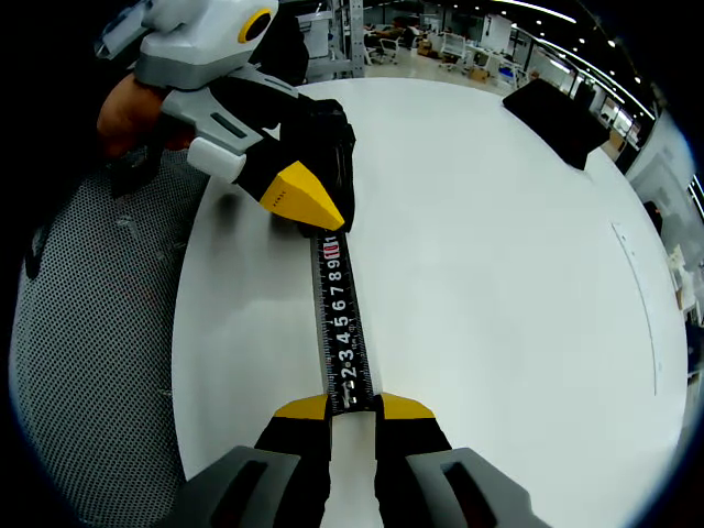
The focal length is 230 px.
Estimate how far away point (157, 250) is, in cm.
17.0
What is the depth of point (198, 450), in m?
0.10
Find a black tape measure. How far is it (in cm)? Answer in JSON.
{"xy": [350, 391], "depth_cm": 10.7}
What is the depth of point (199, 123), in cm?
8.4
